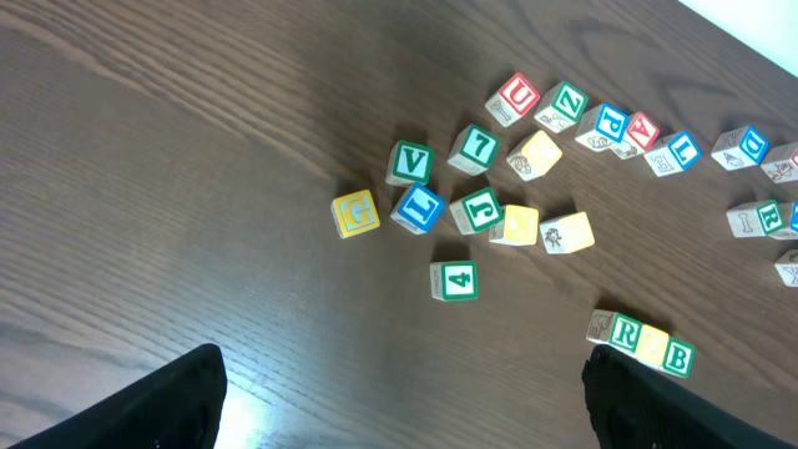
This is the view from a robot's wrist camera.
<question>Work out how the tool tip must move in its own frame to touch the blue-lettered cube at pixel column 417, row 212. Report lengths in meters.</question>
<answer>0.012 m to the right / 0.061 m down / 0.223 m forward.</answer>
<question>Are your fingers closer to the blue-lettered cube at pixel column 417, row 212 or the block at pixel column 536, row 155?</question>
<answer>The blue-lettered cube.</answer>
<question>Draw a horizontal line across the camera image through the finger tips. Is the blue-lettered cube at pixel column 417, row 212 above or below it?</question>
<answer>Above.</answer>
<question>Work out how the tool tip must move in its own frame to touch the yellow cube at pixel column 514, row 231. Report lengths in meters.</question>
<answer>0.095 m to the right / 0.082 m down / 0.233 m forward.</answer>
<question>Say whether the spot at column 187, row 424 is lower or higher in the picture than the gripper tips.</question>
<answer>Lower.</answer>
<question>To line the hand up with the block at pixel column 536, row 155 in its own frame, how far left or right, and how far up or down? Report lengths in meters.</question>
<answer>0.117 m to the right / 0.028 m down.</answer>
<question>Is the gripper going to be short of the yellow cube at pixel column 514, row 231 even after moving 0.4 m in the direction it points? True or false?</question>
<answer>False.</answer>
